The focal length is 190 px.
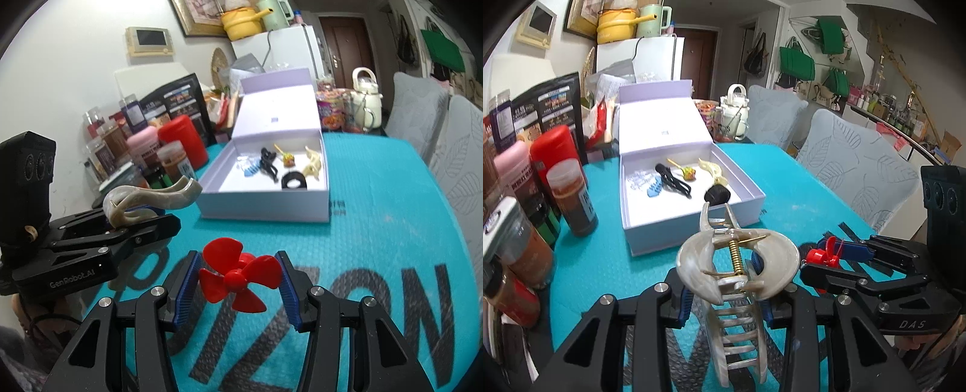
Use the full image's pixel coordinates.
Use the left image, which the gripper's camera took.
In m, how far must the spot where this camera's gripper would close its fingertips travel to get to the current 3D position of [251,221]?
0.173

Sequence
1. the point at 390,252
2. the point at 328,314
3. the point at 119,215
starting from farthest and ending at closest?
the point at 390,252 → the point at 119,215 → the point at 328,314

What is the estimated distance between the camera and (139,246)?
12.0 centimetres

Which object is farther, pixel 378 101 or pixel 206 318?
pixel 378 101

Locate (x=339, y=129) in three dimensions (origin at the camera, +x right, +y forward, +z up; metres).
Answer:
(0.324, 0.490, 0.241)

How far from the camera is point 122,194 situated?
135mm

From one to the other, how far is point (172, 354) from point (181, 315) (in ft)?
0.554

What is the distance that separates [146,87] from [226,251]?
2.294 ft

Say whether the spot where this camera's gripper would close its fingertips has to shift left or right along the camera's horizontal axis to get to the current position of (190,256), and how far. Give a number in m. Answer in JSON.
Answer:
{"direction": "left", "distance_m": 0.029}

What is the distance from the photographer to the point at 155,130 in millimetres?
466

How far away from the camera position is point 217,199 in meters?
0.298

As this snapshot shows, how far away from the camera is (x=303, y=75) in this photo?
43.1 cm

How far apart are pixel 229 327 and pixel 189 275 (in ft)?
0.451

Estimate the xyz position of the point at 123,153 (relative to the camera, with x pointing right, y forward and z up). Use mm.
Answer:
(-291, 396, 133)

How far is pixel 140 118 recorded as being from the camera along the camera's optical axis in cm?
43.9

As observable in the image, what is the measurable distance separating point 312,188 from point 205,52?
0.973 meters

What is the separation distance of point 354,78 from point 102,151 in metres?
0.717

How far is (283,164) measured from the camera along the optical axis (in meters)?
0.393

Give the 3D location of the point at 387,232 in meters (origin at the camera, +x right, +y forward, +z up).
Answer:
(0.213, 0.199, -0.037)

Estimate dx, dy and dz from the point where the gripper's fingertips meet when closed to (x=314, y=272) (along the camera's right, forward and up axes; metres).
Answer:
(0.093, 0.072, -0.044)

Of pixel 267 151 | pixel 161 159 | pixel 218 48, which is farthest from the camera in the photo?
pixel 218 48

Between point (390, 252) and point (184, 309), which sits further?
point (390, 252)

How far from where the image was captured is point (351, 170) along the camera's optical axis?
31.4 centimetres

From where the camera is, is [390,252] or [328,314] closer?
[328,314]

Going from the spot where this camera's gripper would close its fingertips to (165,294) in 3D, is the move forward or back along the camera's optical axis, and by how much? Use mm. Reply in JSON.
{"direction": "back", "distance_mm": 55}

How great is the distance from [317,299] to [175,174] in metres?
0.371

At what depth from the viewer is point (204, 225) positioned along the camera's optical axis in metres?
0.325
